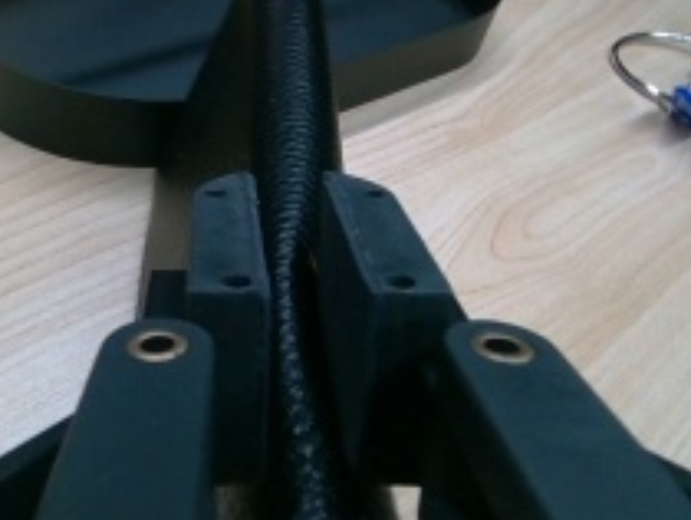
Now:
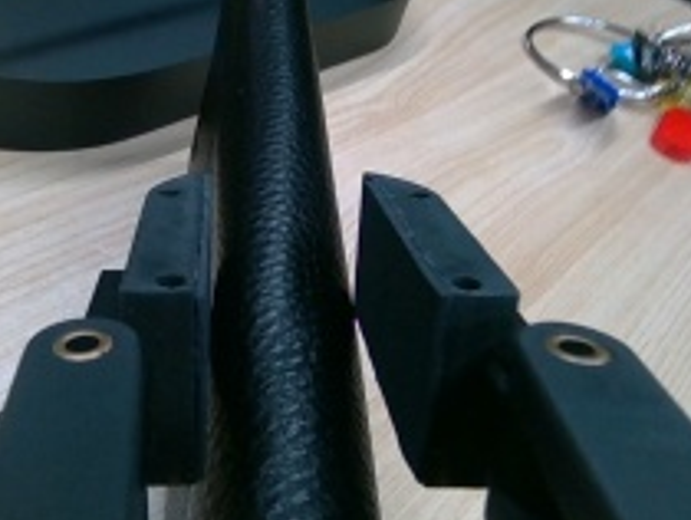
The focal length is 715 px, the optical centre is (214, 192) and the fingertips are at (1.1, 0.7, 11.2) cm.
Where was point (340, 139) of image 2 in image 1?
[430, 156]
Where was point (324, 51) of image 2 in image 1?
[408, 68]
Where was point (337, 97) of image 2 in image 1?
[424, 113]
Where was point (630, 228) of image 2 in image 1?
out of view
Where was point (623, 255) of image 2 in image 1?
out of view
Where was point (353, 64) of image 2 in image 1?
[439, 80]
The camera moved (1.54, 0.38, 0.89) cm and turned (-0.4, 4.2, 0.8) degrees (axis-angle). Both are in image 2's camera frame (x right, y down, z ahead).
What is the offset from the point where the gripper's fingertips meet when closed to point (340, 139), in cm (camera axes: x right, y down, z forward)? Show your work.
In image 1: (430, 156)
Lens distortion: small
Without the rotation = (430, 156) rotated by (0.4, -4.2, -0.8) degrees = (373, 149)
Parallax in x = 373 - 340 = 33 px
Pixels from centre = 373 - 214 = 159 px
Depth = (focal length · move right - pixels from centre · move ahead) / parallax = (715 · 1.54 - 159 · 0.89) / 33 = (1101.1 - 141.51) / 33 = 959.59 / 33 = 29.1 cm
Right of the camera = (x - centre x) · depth / focal length = (340 - 214) · 29.1 / 715 = 5.1 cm
Down from the camera = (y - centre y) · depth / focal length = (139 - 192) · 29.1 / 715 = -2.2 cm
From the fingertips = (right, down, depth) - fingertips = (5.1, -2.2, 29.1) - (1.1, 0.7, 11.2) = (4.0, -2.9, 17.9) cm
Would closing now pinch that exact spot? no
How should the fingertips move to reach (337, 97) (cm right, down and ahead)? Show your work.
In image 1: (424, 113)
Lens distortion: small
Without the rotation = (424, 113) rotated by (0.4, -4.2, -0.8) degrees = (367, 107)
Parallax in x = 367 - 337 = 30 px
Pixels from centre = 367 - 214 = 153 px
Depth = (focal length · move right - pixels from centre · move ahead) / parallax = (715 · 1.54 - 153 · 0.89) / 30 = (1101.1 - 136.17) / 30 = 964.93 / 30 = 32.2 cm
Right of the camera = (x - centre x) · depth / focal length = (337 - 214) · 32.2 / 715 = 5.5 cm
Down from the camera = (y - centre y) · depth / focal length = (97 - 192) · 32.2 / 715 = -4.3 cm
From the fingertips = (right, down, depth) - fingertips = (5.5, -4.3, 32.2) - (1.1, 0.7, 11.2) = (4.4, -5.0, 21.0) cm
Would closing now pinch that exact spot? no
